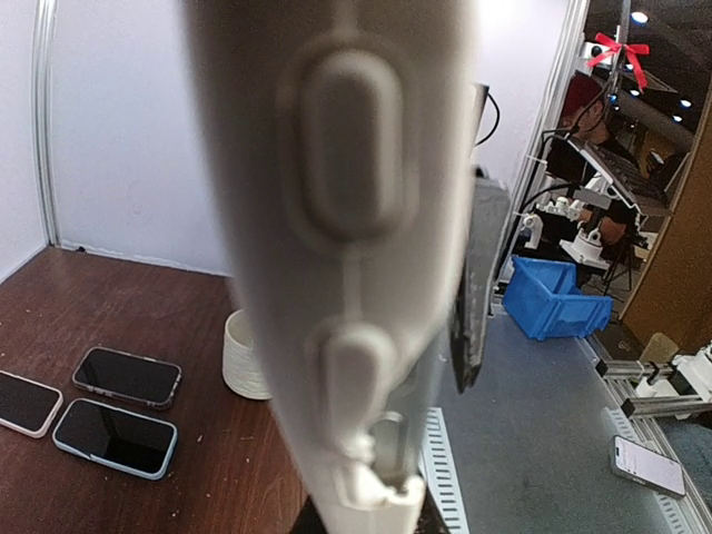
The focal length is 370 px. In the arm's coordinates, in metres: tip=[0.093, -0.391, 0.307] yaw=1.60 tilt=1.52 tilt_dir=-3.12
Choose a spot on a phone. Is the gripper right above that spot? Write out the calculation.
Phone: at (135, 444)
Going straight down, the gripper lands: below the picture
Offset right in the picture ≈ -0.220 m
Offset up in the picture ≈ 0.153 m
Picture right, in the arm's axes = (cos(yaw), sin(yaw)) = (cos(1.60), sin(1.60)) = (-0.029, 1.000)
Picture up, in the arm's axes = (-sin(yaw), cos(yaw)) = (-1.000, -0.029)
Move = offset right × picture right + offset up × picture up = -0.220 × (-0.029, 1.000) + 0.153 × (-1.000, -0.029) = (-0.147, -0.224) m
Target = tip + move = (0.093, -0.391) + (-0.147, -0.224) = (-0.054, -0.615) m
Length of the move = √((-0.147)² + (-0.224)²) = 0.268 m
Lined up (within 0.02 m)? 0.268 ≥ 0.02, so no
